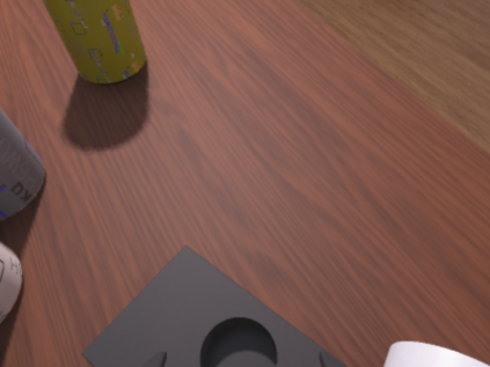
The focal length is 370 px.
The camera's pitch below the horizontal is 54°.
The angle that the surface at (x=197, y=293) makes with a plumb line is 90°.
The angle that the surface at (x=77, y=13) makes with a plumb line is 0°.
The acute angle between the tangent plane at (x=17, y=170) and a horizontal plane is 90°.
